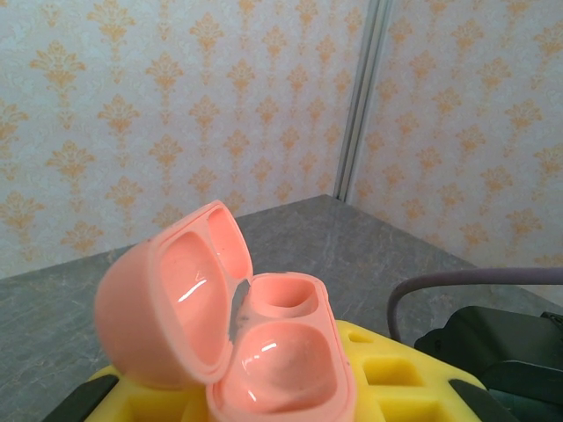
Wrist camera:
Input: Depth-wise, which is further back, the spot at [38, 264] or the open coral-pink charging case at [281, 360]?
Output: the spot at [38, 264]
Input: Tell me how far it is between the open coral-pink charging case at [281, 360] and the spot at [489, 68].
Output: around 75.8 centimetres
Input: Depth of the spot at [32, 114] from the viewer?
Output: around 43.5 centimetres
Input: Is the spot at [489, 68] in excess of 90 centimetres from the lens? Reply YES or NO.
Output: NO
Input: In this photo, does the spot at [284, 199] lie less than 53 centimetres from the point the shot was taken from? Reply YES or NO.
Output: NO
Input: How far is the spot at [315, 340] away from the spot at [284, 199]?
Output: around 75.9 centimetres
Input: Is the gap between the camera and the spot at [19, 271] smaller than 30 centimetres? Reply YES or NO.
Output: NO
